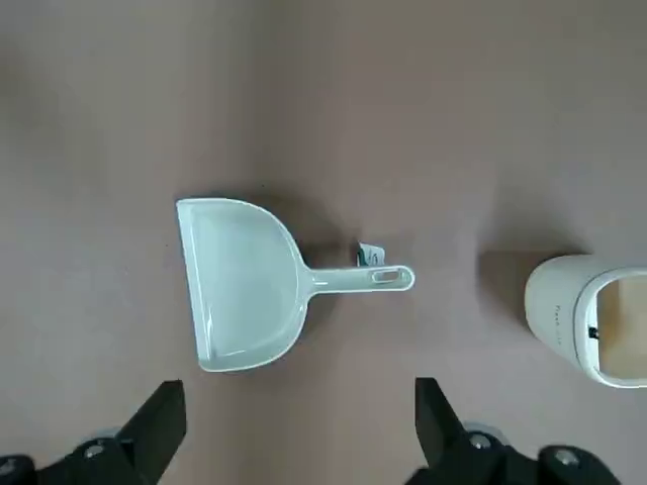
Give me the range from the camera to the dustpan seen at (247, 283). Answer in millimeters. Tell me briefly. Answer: The dustpan seen at (247, 283) is at a depth of 534 millimeters.
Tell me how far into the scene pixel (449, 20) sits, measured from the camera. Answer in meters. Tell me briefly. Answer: The distance between the lens and pixel (449, 20) is 0.499 meters.
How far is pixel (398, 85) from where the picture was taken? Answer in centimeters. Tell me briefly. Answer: Relative to the camera, pixel (398, 85) sits at a depth of 50.7 centimeters.
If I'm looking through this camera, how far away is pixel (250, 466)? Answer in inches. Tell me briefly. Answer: From the lens, pixel (250, 466) is about 22.2 inches away.
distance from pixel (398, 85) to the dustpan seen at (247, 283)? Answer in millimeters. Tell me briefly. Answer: The estimated distance from the dustpan seen at (247, 283) to pixel (398, 85) is 331 millimeters.
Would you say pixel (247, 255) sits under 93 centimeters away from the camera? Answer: Yes.
